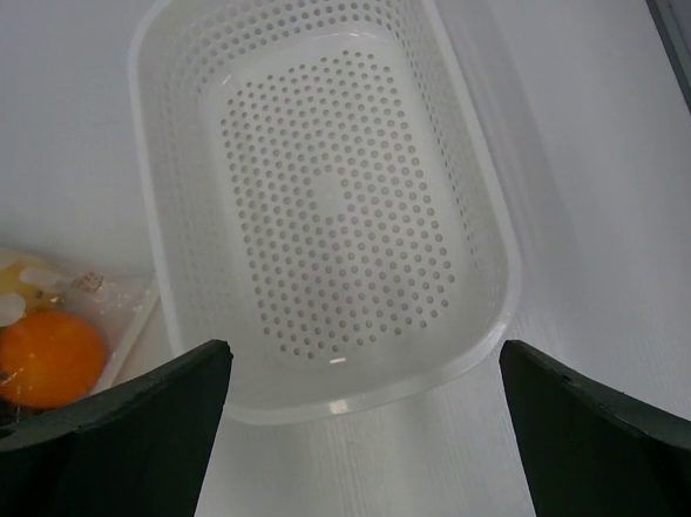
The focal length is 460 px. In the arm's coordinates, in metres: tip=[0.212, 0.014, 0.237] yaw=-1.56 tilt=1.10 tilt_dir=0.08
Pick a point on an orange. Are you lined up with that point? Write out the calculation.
Orange: at (53, 352)
Spot straight below the gripper: (402, 369)
Offset right in the image: about -0.268 m
Offset up in the image: about 0.013 m
Image right, in the arm's axes = (cos(yaw), sin(yaw)) = (cos(-1.56), sin(-1.56)) = (0.011, -1.000)
Image up, in the arm's axes = (-sin(yaw), cos(yaw)) = (1.000, 0.011)
Move = offset right * image right + offset up * image up = -0.268 * (0.011, -1.000) + 0.013 * (1.000, 0.011) = (0.010, 0.268) m
New position = tip + move = (0.212, 0.014) + (0.010, 0.268) = (0.222, 0.282) m
Length of the move = sqrt(0.010^2 + 0.268^2) = 0.268 m
Lined up (within 0.02 m)? 0.268 >= 0.02, so no
